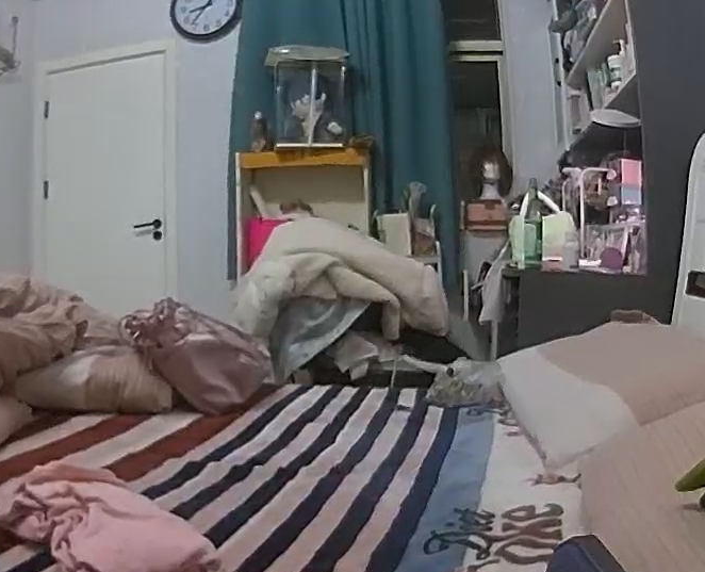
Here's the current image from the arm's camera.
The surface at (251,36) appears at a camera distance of 322.5 centimetres.
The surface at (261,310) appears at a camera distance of 202.4 centimetres.
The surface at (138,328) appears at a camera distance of 124.8 centimetres.
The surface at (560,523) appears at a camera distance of 71.9 centimetres.
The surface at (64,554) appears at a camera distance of 56.1 centimetres.
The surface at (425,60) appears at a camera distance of 308.4 centimetres.
